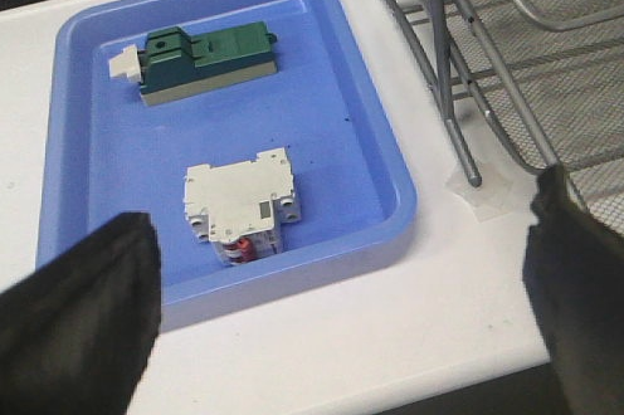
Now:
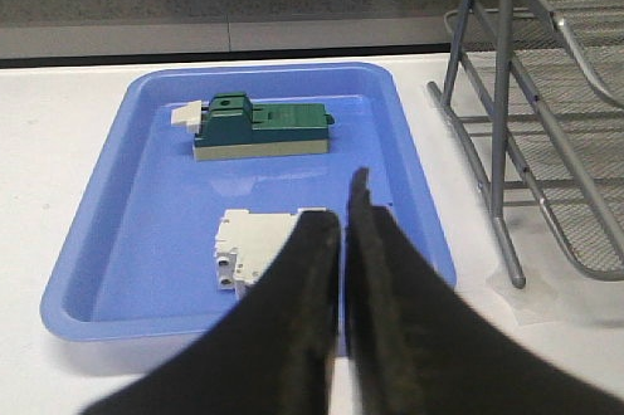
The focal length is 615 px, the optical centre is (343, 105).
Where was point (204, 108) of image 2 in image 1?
[140, 53]
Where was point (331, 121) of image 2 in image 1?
[274, 39]
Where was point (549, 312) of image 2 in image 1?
[504, 203]
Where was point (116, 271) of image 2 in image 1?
hidden
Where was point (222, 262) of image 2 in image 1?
[195, 223]
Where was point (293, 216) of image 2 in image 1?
[254, 163]
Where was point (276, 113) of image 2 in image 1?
[216, 43]
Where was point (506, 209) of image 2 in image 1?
[457, 103]
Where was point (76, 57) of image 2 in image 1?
out of view
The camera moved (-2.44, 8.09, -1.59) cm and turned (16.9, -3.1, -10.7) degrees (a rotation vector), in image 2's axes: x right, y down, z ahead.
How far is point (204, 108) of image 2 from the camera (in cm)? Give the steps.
Match in image 1: (140, 53)
Lens distortion: small
Without the rotation = (140, 53) rotated by (-16.9, 3.1, 10.7) degrees = (171, 201)
Disparity in y = 201 - 108 = 93 px
Pixels from centre = 201 - 105 = 96 px
Depth = (focal length × move down - pixels from centre × move ahead) / disparity = (615 × 8.09 - 96 × (-1.59)) / 93 = (4975.35 - (-152.64)) / 93 = 5127.99 / 93 = 55.1 cm
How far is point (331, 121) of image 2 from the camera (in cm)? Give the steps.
Match in image 1: (274, 39)
Lens distortion: small
Without the rotation = (274, 39) rotated by (-16.9, 3.1, 10.7) degrees = (304, 212)
Disparity in y = 212 - 121 = 91 px
Pixels from centre = 212 - 105 = 107 px
Depth = (focal length × move down - pixels from centre × move ahead) / disparity = (615 × 8.09 - 107 × (-1.59)) / 91 = (4975.35 - (-170.13)) / 91 = 5145.48 / 91 = 56.5 cm
